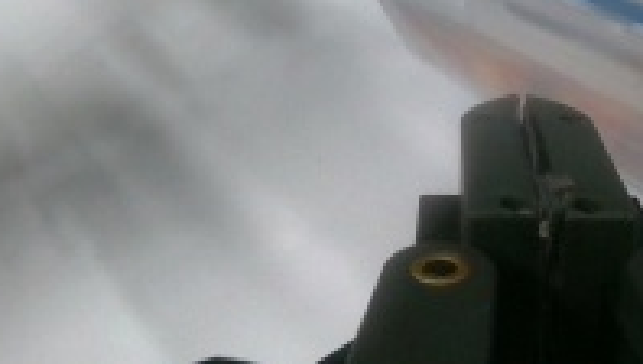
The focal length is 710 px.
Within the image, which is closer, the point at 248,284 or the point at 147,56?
the point at 248,284

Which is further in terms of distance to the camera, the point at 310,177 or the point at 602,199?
the point at 310,177

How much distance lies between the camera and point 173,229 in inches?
9.42

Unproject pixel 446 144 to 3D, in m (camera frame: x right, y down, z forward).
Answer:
(0.037, -0.011, 0.206)

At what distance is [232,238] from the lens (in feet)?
0.739

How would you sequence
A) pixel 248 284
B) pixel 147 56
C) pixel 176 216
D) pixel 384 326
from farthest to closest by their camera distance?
pixel 147 56
pixel 176 216
pixel 248 284
pixel 384 326

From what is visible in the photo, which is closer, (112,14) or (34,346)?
(34,346)

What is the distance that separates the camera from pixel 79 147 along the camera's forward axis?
0.285 m

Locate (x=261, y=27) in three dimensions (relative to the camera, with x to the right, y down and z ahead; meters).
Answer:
(-0.022, -0.059, 0.276)

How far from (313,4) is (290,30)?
0.014 m

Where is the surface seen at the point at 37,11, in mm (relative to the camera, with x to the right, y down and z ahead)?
(-133, -82, 359)

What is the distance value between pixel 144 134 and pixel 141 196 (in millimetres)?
28

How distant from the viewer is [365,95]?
0.232 m

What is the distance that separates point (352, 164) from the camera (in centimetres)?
21.9

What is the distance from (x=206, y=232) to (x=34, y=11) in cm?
19.0

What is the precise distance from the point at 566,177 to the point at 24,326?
0.208 meters

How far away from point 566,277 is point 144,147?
212 mm

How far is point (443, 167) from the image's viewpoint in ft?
0.664

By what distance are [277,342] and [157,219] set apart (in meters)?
0.070

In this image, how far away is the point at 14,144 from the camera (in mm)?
305

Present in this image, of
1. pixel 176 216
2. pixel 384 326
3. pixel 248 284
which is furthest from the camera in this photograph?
pixel 176 216

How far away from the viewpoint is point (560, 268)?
77mm

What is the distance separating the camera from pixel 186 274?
8.88 inches
